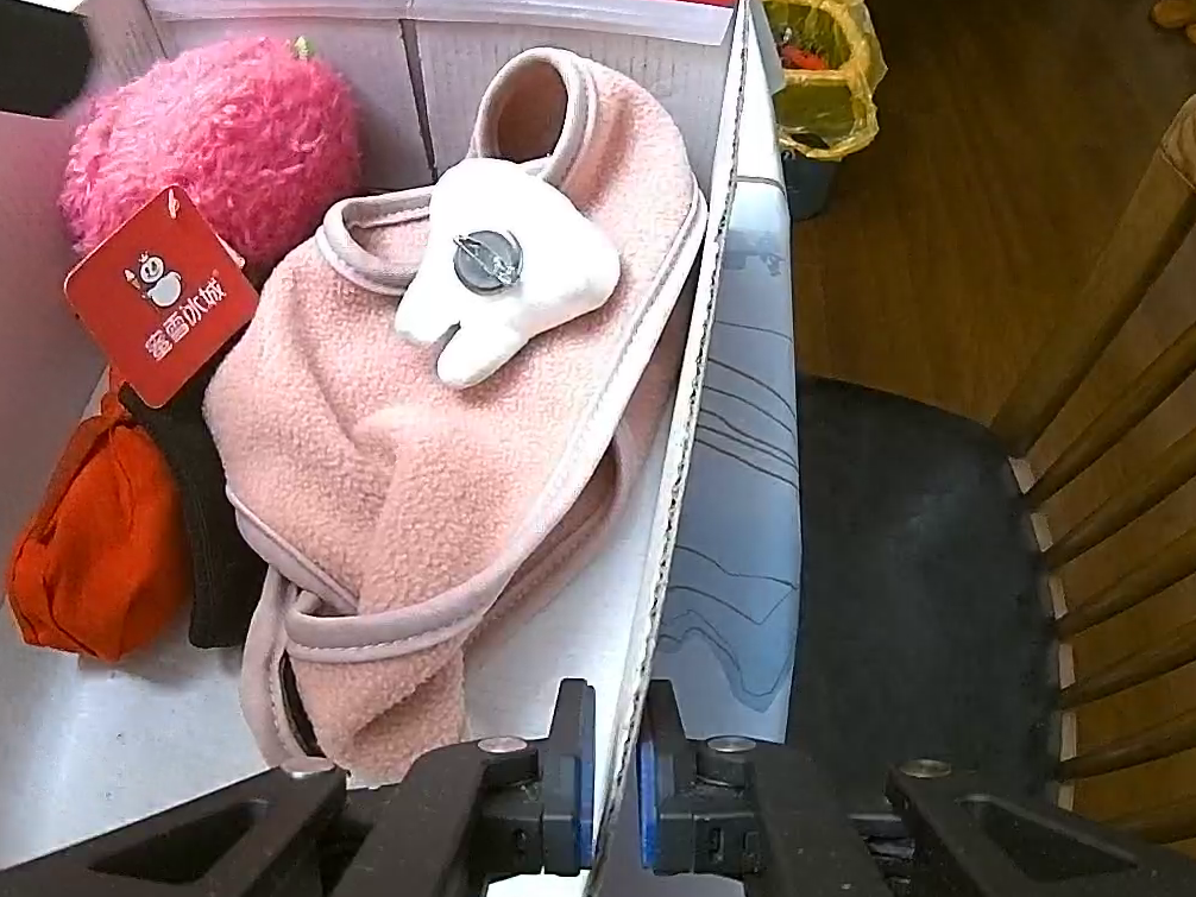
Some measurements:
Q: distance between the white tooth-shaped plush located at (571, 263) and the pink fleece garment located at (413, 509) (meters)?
0.074 meters

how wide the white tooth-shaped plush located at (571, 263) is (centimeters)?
5.4 centimeters

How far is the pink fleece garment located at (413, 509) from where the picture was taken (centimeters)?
19.3 centimeters

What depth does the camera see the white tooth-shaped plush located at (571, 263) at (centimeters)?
21.7 centimeters

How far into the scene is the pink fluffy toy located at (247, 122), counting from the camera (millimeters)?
212 millimeters

